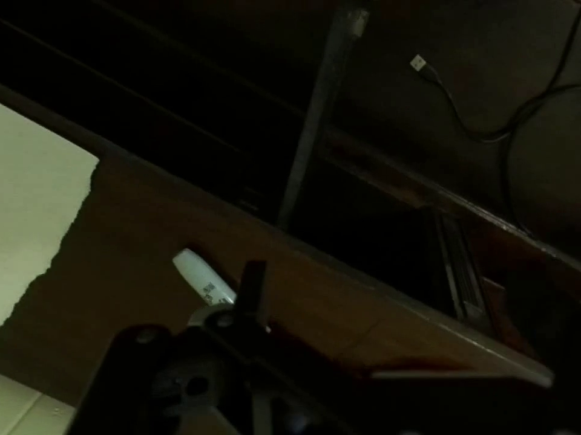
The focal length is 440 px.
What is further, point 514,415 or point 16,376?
point 16,376

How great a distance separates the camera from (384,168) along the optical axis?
51.9cm

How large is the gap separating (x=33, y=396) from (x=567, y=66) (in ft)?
1.99

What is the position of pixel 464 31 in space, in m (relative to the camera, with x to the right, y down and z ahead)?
(0.174, -0.187, 0.440)

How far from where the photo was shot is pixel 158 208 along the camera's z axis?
0.30 metres

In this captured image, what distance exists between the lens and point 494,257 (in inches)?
21.35

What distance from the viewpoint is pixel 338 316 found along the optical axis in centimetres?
31.4

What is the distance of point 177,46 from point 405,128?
10.68 inches

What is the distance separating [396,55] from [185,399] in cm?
43.4

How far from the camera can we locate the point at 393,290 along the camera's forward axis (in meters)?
0.30

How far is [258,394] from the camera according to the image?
0.311 feet

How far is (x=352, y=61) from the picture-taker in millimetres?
475

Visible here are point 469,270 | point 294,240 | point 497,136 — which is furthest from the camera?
point 497,136

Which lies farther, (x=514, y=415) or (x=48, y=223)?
(x=48, y=223)

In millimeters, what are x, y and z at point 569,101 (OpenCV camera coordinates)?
(290, -121, 452)

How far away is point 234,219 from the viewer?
0.967 ft

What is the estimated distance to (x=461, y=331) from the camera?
0.30m

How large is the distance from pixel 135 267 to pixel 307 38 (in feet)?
0.98

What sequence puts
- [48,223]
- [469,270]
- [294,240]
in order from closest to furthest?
[294,240] < [48,223] < [469,270]

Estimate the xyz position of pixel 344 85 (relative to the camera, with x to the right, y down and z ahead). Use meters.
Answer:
(0.059, -0.146, 0.489)

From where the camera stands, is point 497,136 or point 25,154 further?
point 497,136

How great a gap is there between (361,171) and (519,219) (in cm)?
19.8

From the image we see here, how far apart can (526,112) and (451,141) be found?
0.08m
